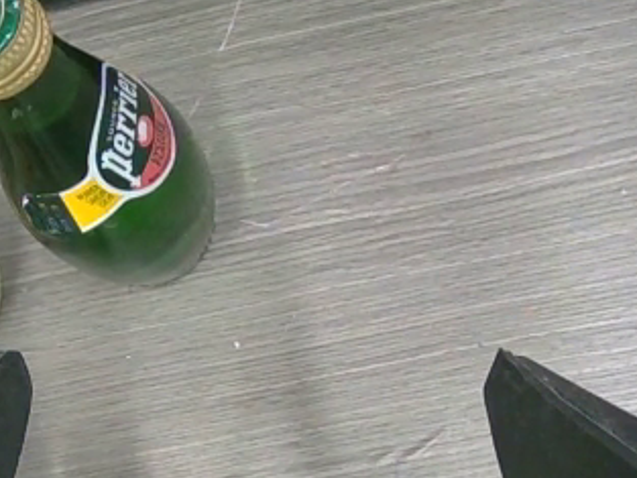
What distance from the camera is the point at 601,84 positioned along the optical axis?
36.1cm

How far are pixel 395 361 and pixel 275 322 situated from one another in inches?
2.09

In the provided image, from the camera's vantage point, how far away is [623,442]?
9.9 cm

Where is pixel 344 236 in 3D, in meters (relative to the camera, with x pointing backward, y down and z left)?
(-0.349, -0.001, -0.011)

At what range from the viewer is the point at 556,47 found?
0.365 meters

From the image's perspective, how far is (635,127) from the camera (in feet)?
1.172

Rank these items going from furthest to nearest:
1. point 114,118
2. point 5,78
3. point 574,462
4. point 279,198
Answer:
point 279,198
point 114,118
point 5,78
point 574,462

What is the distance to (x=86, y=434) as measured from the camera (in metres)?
0.332

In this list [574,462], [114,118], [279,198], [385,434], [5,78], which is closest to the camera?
[574,462]

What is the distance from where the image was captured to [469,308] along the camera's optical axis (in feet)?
1.120

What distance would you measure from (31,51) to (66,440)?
205 millimetres

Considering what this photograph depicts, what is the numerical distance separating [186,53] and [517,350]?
0.197 metres

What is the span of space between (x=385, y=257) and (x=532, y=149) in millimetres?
80

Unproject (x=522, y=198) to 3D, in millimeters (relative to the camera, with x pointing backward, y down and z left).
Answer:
(-351, -17, -87)

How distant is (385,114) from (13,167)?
0.606 ft

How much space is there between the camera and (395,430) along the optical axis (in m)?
0.331

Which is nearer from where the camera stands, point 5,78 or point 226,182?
point 5,78

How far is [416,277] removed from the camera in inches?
13.56

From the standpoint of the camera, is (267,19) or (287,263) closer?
(287,263)

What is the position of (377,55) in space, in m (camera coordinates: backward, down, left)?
(-0.366, -0.082, -0.026)

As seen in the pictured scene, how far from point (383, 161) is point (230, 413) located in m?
0.128

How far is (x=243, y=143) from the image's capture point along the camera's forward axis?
359 mm

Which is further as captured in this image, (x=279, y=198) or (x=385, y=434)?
(x=279, y=198)
